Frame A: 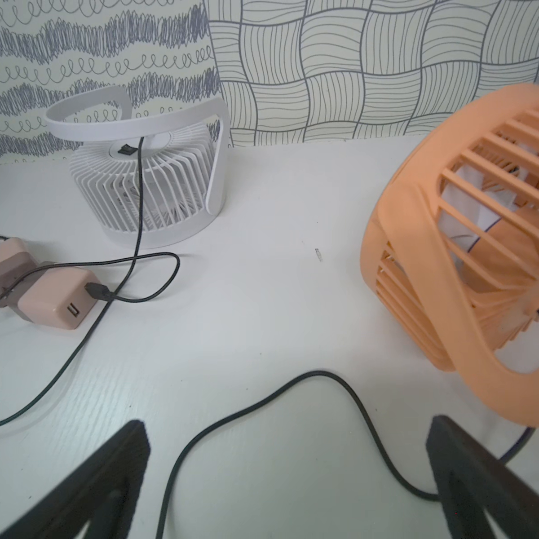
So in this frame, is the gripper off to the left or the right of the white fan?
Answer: right
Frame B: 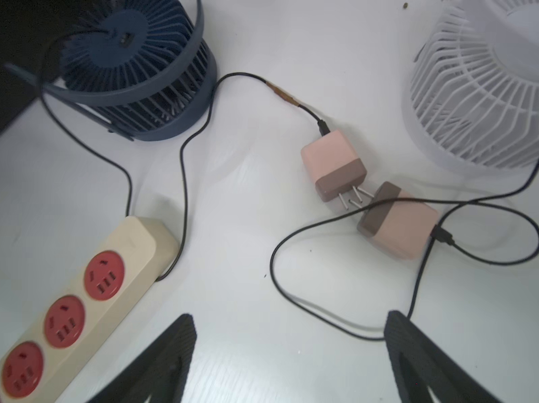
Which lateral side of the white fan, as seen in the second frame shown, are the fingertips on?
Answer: left
